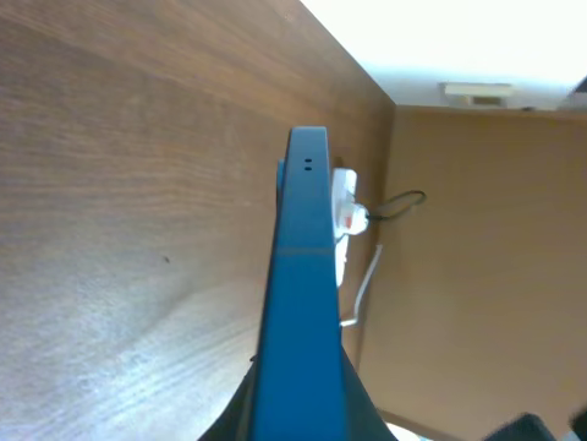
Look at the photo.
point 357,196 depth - 829 mm.
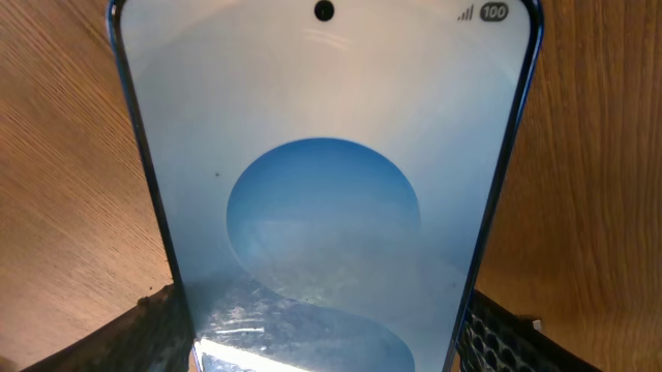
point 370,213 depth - 78 mm.
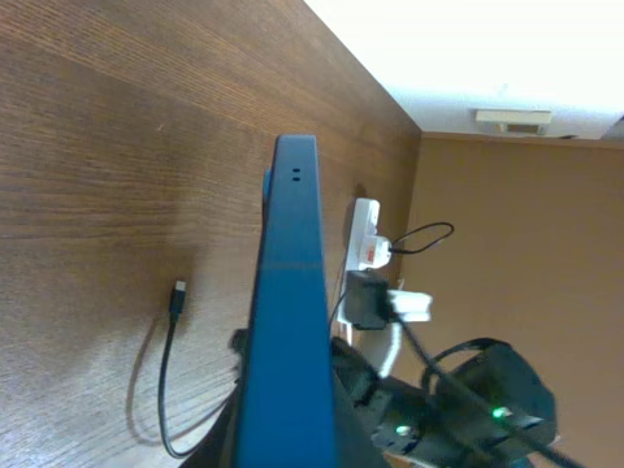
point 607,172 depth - 896 mm.
